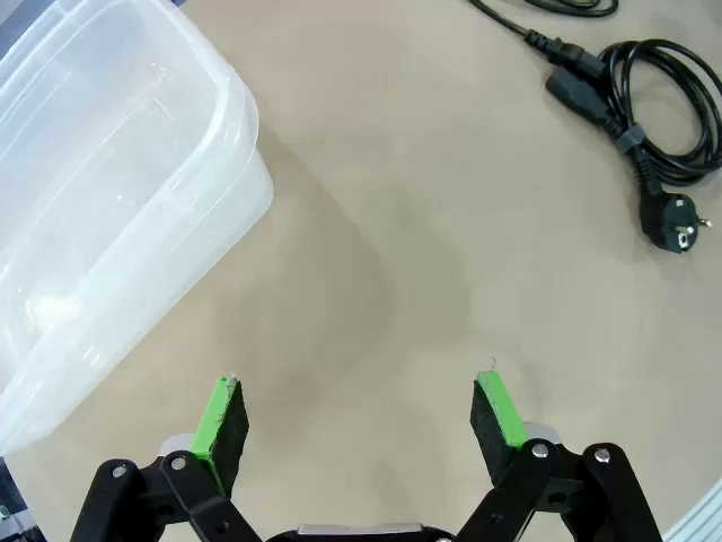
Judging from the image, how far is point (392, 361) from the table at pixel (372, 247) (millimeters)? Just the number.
69
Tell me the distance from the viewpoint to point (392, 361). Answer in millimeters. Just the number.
239
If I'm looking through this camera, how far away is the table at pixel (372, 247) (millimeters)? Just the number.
248
